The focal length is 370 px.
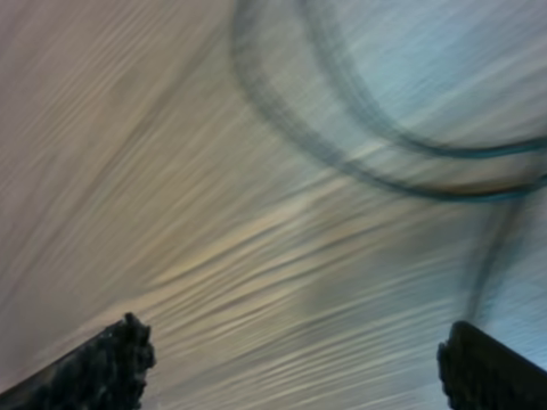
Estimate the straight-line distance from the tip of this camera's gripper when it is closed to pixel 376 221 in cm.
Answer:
11.6

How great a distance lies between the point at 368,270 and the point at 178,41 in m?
0.18

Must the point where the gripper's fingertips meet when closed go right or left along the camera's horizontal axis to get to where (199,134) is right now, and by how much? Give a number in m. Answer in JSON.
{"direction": "left", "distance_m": 0.052}

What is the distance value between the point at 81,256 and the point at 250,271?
0.469 ft

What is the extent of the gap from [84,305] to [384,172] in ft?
0.82

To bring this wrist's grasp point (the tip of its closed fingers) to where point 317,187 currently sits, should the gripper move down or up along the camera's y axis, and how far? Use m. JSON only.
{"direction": "up", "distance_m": 0.044}

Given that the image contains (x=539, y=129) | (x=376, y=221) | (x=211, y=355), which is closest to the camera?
(x=539, y=129)

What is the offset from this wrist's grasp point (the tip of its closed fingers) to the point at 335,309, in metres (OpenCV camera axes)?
(0.029, 0.027, 0.121)

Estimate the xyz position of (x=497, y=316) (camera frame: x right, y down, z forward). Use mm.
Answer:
(115, 57, 180)

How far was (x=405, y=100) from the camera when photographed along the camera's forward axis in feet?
0.59

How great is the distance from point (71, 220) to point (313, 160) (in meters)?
0.20

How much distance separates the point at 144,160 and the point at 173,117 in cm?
3.7

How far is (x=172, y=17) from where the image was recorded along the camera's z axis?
8.90 inches

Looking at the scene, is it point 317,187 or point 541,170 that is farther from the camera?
point 317,187

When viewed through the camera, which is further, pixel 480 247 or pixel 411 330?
pixel 411 330

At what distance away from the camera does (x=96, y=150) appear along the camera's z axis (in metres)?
0.27

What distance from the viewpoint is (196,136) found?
0.765 ft

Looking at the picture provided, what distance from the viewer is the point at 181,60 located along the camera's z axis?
0.23 meters

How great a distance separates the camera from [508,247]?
0.17 metres

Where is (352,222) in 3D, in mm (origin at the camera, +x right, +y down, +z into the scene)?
(44, 10, 202)

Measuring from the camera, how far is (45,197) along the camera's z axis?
297 mm

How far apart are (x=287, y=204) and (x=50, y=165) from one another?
191 millimetres

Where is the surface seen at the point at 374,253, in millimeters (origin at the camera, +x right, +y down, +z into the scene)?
(56, 27, 201)

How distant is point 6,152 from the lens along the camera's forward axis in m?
0.31

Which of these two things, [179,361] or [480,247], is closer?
[480,247]

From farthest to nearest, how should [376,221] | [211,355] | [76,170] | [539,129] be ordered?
[76,170] > [211,355] > [376,221] > [539,129]

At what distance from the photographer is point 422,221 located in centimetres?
18.7
